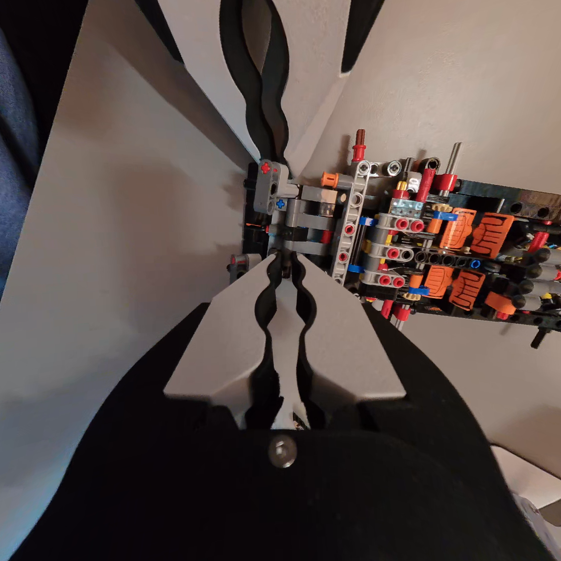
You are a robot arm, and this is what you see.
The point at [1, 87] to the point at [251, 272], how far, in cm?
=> 19.5
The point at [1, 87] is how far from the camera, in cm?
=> 15.2
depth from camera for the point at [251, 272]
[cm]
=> 11.4
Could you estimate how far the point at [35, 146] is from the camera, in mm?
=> 167
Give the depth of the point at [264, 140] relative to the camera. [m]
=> 0.120
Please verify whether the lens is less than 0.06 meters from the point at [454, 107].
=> Nope.
